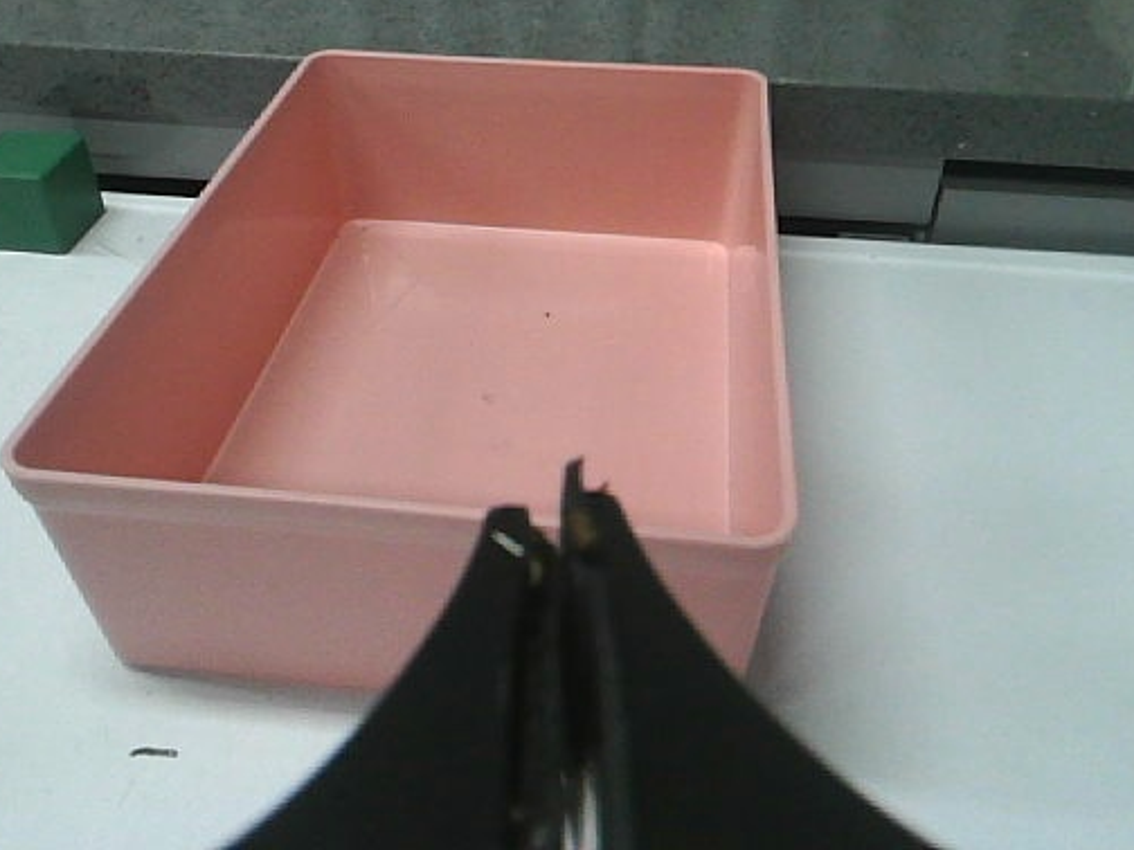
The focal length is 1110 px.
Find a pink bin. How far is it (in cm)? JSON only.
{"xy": [460, 275], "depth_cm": 58.1}
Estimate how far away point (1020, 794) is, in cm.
35.2
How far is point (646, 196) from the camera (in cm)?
59.2
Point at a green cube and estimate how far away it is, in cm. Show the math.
Location: (30, 185)
Endpoints: (13, 130), (50, 250)
Size in pixels = sqrt((50 - 13)^2 + (250 - 130)^2) = 126 px
Physical size ≈ 7.2 cm
Depth = focal length * physical size / size in pixels = 1110 * 7.2 / 126 = 63.4 cm
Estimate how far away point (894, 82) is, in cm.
56.4
